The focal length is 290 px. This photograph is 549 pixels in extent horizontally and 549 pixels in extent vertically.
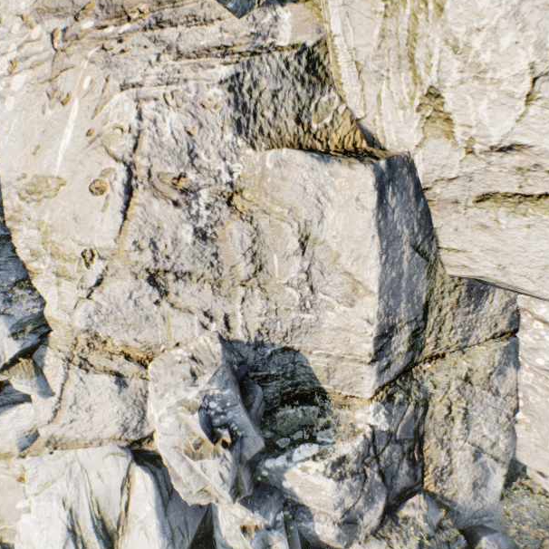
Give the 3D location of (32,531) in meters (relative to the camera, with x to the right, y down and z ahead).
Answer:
(-6.17, 6.53, 7.15)

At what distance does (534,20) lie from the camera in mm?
3457

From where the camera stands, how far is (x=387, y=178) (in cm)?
544

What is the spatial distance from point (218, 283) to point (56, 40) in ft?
19.7

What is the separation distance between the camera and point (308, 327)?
669 centimetres

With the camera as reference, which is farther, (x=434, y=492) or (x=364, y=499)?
(x=434, y=492)

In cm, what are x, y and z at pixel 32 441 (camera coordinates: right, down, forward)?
(-664, 457, 773)

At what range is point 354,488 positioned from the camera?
25.2 ft

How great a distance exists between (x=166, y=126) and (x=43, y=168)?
313 cm

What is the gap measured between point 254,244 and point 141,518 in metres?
7.46

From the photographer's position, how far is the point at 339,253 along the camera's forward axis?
5.94m

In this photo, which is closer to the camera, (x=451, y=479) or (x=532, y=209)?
(x=532, y=209)

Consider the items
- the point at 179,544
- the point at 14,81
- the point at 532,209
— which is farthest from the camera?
the point at 179,544

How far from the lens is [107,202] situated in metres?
5.91

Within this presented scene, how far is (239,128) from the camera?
574 cm

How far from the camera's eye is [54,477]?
739 cm

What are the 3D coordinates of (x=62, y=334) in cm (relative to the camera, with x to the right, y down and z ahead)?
(-509, 144, 684)

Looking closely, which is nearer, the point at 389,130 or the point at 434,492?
the point at 389,130

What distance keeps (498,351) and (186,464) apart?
327 inches

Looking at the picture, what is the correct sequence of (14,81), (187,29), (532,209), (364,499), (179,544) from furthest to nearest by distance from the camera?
(364,499), (179,544), (14,81), (187,29), (532,209)

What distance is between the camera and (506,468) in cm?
930

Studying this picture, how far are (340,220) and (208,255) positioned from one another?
2.86 m

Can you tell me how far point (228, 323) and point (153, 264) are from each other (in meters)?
2.14
